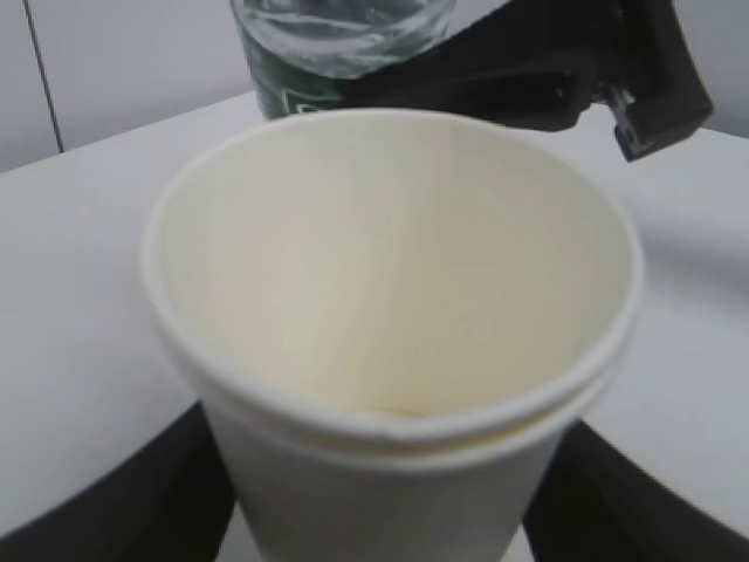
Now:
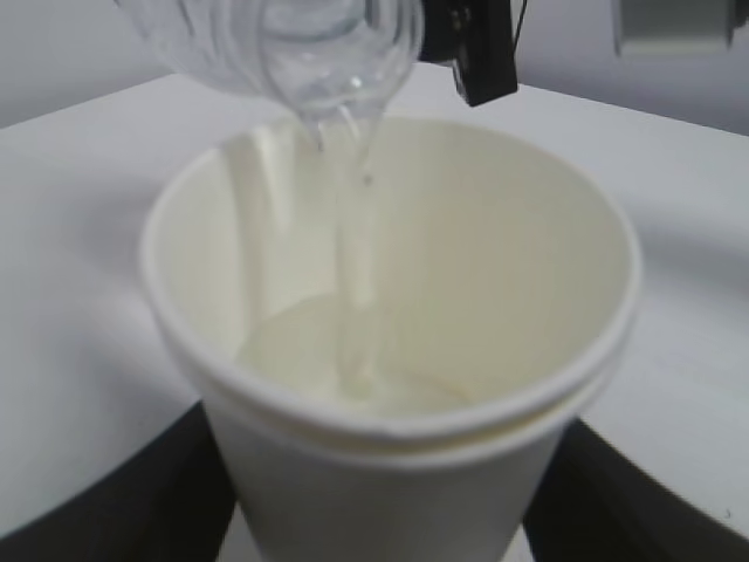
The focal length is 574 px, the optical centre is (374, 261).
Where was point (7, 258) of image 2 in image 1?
[106, 264]
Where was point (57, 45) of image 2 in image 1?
[149, 63]
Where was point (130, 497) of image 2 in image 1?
on the gripper
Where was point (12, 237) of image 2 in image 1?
[109, 244]
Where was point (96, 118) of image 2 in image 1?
[182, 133]
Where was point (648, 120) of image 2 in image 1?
[732, 140]
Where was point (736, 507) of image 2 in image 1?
out of view
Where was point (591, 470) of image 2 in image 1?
on the gripper
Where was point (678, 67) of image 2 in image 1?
out of view
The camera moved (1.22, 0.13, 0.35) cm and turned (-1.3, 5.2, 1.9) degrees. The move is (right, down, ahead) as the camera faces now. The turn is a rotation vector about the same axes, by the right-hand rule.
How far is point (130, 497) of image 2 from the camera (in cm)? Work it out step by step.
Same point in image 1: it moves with the camera, so can't triangulate
Estimated depth ≈ 7.8 cm
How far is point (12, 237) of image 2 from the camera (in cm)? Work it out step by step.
Same point in image 1: (109, 244)
Lens distortion: small
With the camera's turn undone = (109, 244) rotated by (1.3, -5.2, -1.9) degrees = (42, 240)
Parallax in x = 42 - 12 = 30 px
Pixels from centre = 42 - 374 = -332 px
Depth = (focal length · move right - pixels from centre · move ahead) / parallax = (574 · 1.22 - (-332) · 0.35) / 30 = (700.28 - (-116.2)) / 30 = 816.48 / 30 = 27.2 cm
